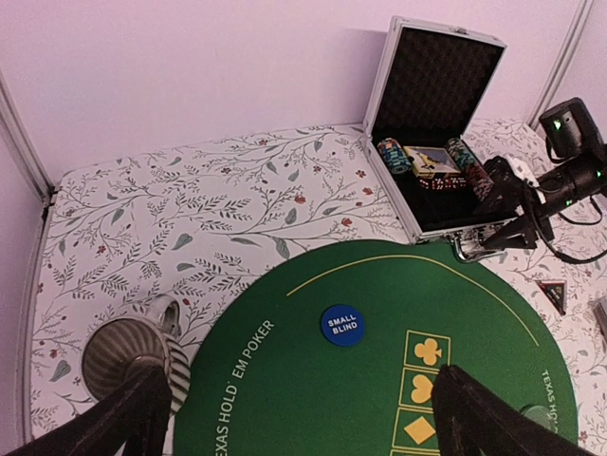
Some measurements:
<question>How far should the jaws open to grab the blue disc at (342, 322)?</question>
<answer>4.7 cm</answer>
